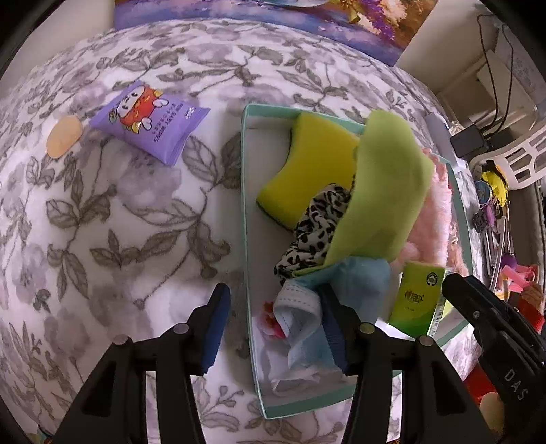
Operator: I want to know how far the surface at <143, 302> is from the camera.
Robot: Approx. 121 mm.
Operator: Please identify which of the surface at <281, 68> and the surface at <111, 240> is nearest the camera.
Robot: The surface at <111, 240>.
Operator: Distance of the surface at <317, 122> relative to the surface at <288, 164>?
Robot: Approx. 50 mm.
